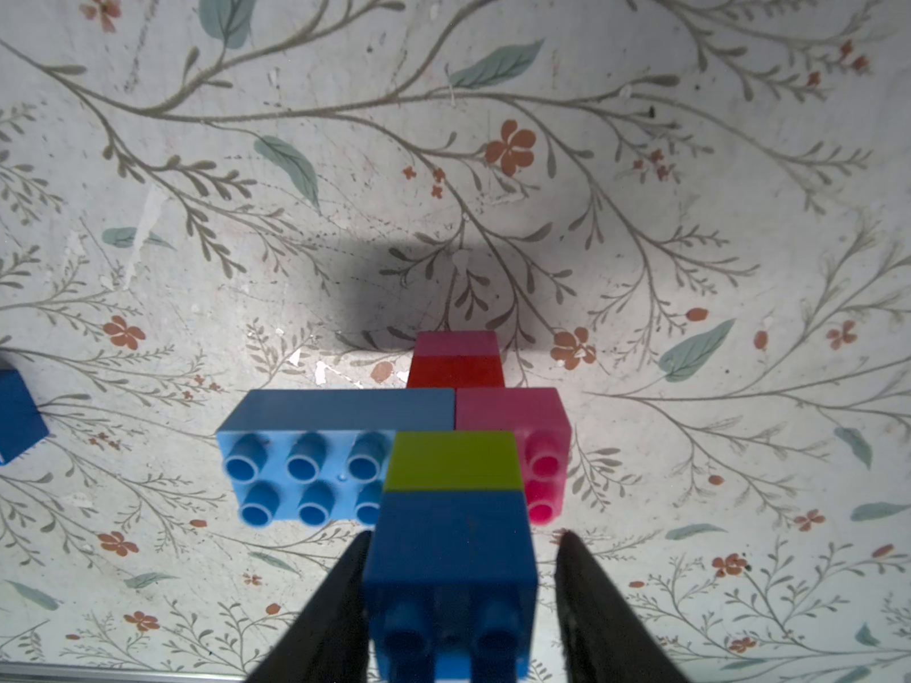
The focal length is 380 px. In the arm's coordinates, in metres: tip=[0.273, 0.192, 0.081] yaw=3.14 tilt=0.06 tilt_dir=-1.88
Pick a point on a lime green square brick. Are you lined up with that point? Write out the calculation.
Lime green square brick: at (454, 461)
Where the gripper would land: (474, 552)
Error right in the image ≈ -0.005 m
Error up in the image ≈ 0.022 m
Image right, in the arm's axes = (cos(yaw), sin(yaw)) = (cos(3.14), sin(3.14)) = (-1.000, 0.002)
Image up, in the arm's axes = (-sin(yaw), cos(yaw)) = (-0.002, -1.000)
Move = error right * image right + error up * image up = -0.005 * (-1.000, 0.002) + 0.022 * (-0.002, -1.000) = (0.005, -0.022) m
Target = tip + move = (0.273, 0.192) + (0.005, -0.022) = (0.278, 0.170) m
Distance to move = sqrt(0.005^2 + (-0.022)^2) = 0.023 m
Lined up (within 0.02 m)? 0.023 >= 0.02, so no
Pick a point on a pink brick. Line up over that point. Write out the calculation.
Pink brick: at (542, 442)
Where the gripper would land: (474, 552)
Error right in the image ≈ 0.018 m
Error up in the image ≈ 0.019 m
Image right, in the arm's axes = (cos(yaw), sin(yaw)) = (cos(3.14), sin(3.14)) = (-1.000, 0.002)
Image up, in the arm's axes = (-sin(yaw), cos(yaw)) = (-0.002, -1.000)
Move = error right * image right + error up * image up = 0.018 * (-1.000, 0.002) + 0.019 * (-0.002, -1.000) = (-0.018, -0.019) m
Target = tip + move = (0.273, 0.192) + (-0.018, -0.019) = (0.255, 0.173) m
Distance to move = sqrt((-0.018)^2 + (-0.019)^2) = 0.026 m
Lined up before moving (within 0.02 m)? 0.026 >= 0.02, so no
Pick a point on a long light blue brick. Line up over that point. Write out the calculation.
Long light blue brick: at (307, 454)
Where the gripper would land: (474, 552)
Error right in the image ≈ -0.043 m
Error up in the image ≈ 0.018 m
Image right, in the arm's axes = (cos(yaw), sin(yaw)) = (cos(3.14), sin(3.14)) = (-1.000, 0.002)
Image up, in the arm's axes = (-sin(yaw), cos(yaw)) = (-0.002, -1.000)
Move = error right * image right + error up * image up = -0.043 * (-1.000, 0.002) + 0.018 * (-0.002, -1.000) = (0.043, -0.018) m
Target = tip + move = (0.273, 0.192) + (0.043, -0.018) = (0.316, 0.174) m
Distance to move = sqrt(0.043^2 + (-0.018)^2) = 0.047 m
Lined up before moving (within 0.02 m)? 0.047 >= 0.02, so no
